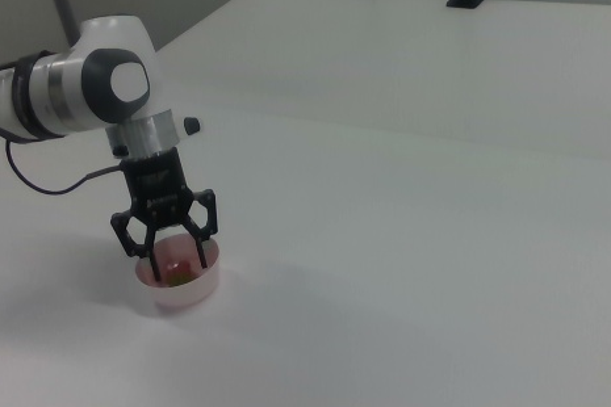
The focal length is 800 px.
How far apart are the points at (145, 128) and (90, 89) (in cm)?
11.8
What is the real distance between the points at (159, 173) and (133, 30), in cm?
18.5
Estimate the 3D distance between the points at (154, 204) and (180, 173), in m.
0.054
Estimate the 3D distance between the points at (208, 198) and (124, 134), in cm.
14.3
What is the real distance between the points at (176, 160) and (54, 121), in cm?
17.6
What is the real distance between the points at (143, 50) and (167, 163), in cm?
14.8
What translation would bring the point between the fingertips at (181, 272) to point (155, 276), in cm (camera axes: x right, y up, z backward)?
-3.2, -0.3, 1.8
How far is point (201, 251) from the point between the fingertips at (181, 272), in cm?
4.3
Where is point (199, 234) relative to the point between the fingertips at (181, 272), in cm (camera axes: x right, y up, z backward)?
2.7, 5.4, 1.7
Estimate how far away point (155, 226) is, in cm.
106.5
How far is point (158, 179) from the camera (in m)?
1.036
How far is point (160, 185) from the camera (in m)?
1.038
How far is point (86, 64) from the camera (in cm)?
91.0
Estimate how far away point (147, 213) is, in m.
1.065
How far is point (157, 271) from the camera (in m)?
1.083
